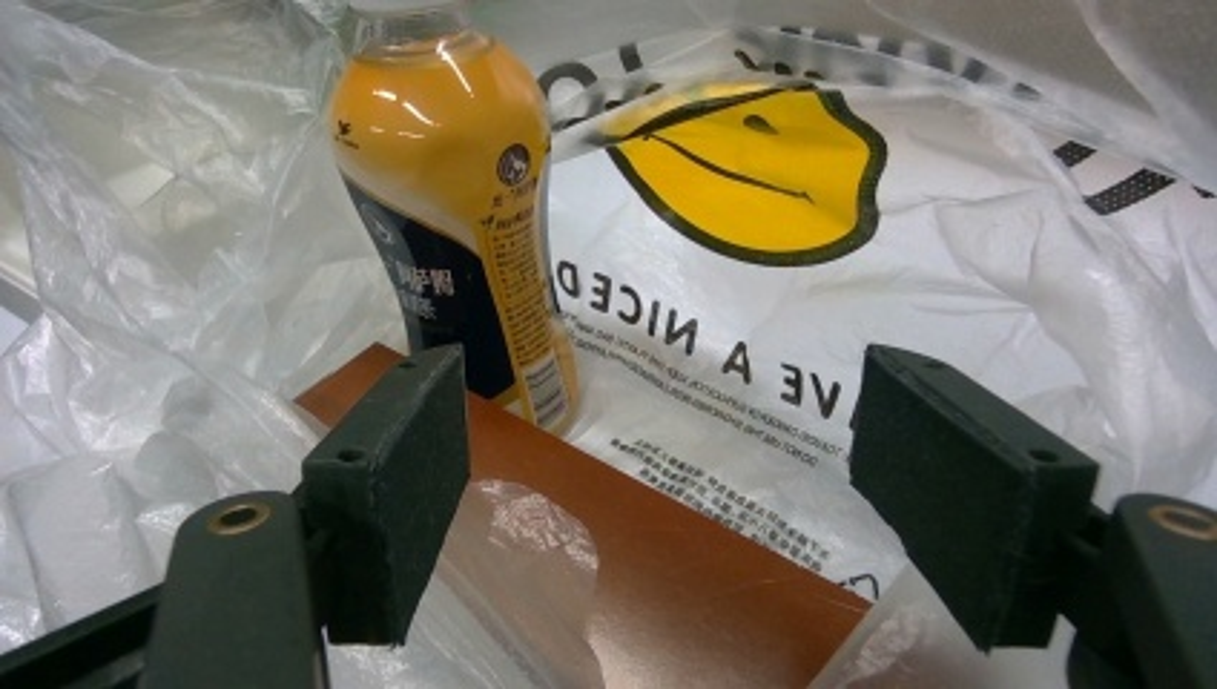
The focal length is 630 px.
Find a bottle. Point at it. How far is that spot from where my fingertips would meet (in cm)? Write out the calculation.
Where the fingertips would meet: pixel (656, 380), depth ≈ 11.2 cm
Bottle: pixel (437, 101), depth ≈ 14.6 cm
Ahead = object depth - fingertip depth = 14.6 - 11.2 = 3.4 cm
Right of the fingertips ≈ -4.9 cm
Down from the fingertips ≈ -6.3 cm
Straight-line distance = sqrt(ahead^2 + right^2 + down^2) = sqrt(3.4^2 + (-4.9)^2 + (-6.3)^2) = 8.7 cm
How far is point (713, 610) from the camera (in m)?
0.133
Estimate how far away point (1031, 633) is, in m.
0.073
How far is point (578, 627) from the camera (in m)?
0.136
